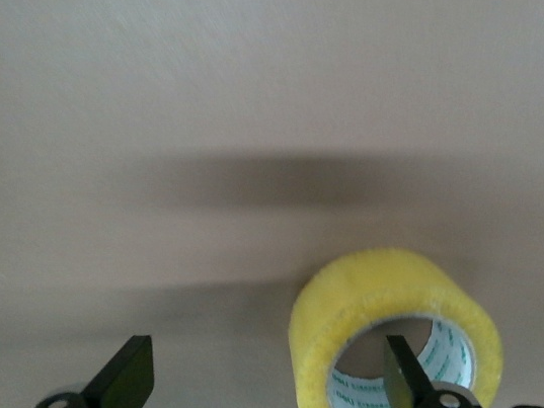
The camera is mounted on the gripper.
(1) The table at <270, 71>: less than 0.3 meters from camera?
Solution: yes
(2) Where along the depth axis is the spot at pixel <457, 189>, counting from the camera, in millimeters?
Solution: Somewhere near 221 millimeters.
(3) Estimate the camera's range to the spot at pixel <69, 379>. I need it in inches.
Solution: It's 9.4 inches away.
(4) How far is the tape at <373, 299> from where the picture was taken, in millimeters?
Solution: Somewhere near 180 millimeters.
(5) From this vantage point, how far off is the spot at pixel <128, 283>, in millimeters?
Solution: Its depth is about 226 millimeters.
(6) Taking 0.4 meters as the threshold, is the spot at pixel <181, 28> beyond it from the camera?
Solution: no
